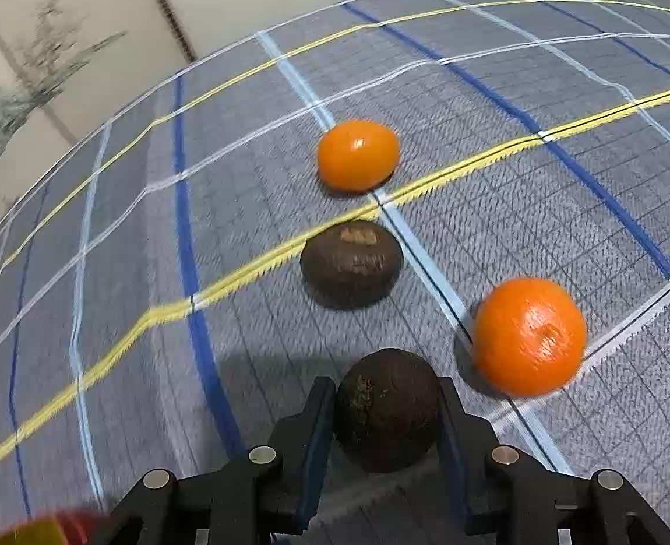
Prompt: Find which of pixel <635, 440> and pixel <231, 399> lies farther from the camera.
a: pixel <635, 440> b: pixel <231, 399>
Response: b

Prompt: Can you estimate how far pixel <167, 210> is from pixel <307, 340>?
a: 46 mm b: 80 mm c: 136 mm d: 233 mm
Response: c

Prompt: Please tell me the depth of pixel <194, 264> as seen from the camera.
a: 280 mm b: 76 mm c: 117 mm d: 181 mm
Response: d

Prompt: From where this photo was taken, how far away is pixel <434, 271>?
a: 144 mm b: 30 mm c: 66 mm
Response: a

Prompt: Please estimate how far pixel <231, 399> lies from pixel <159, 344>.
a: 27 mm b: 48 mm
Response: b

Prompt: Need to know if pixel <167, 210> is further from the camera than pixel <159, 344>.
a: No b: Yes
Response: b

Prompt: Depth estimate for pixel <307, 340>, please.
a: 264 mm b: 144 mm c: 487 mm
Response: b

